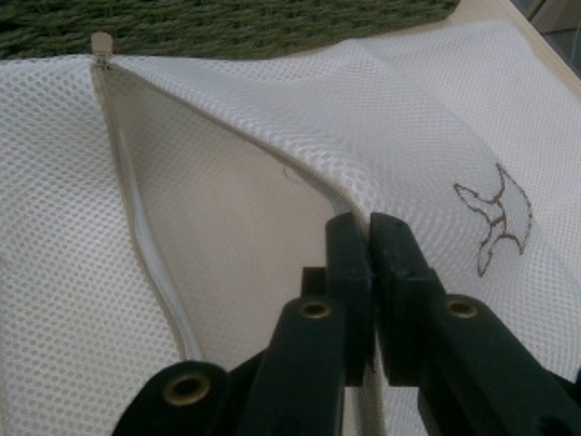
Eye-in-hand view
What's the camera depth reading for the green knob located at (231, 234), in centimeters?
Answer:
I can't find the green knob in this picture.
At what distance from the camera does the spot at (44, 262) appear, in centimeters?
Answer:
The spot at (44, 262) has a depth from the camera of 21.3cm.
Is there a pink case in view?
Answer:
no
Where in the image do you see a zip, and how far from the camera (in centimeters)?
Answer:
(137, 200), 23.3cm
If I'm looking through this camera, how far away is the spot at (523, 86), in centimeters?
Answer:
The depth of the spot at (523, 86) is 33.9cm.
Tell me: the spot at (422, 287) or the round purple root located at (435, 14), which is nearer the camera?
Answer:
This photo doesn't show any round purple root.
